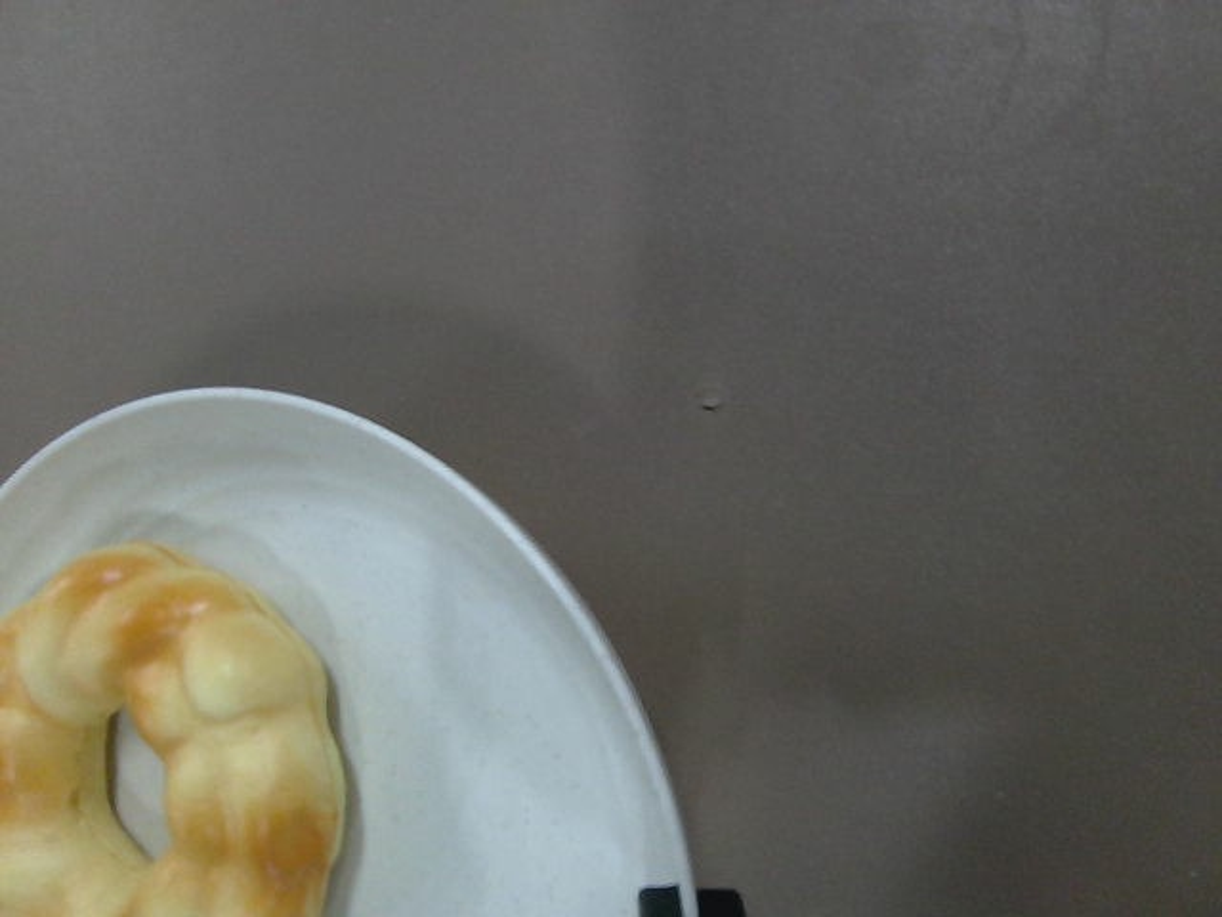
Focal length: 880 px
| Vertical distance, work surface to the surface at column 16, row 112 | 0.0cm. |
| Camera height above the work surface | 20.3cm. |
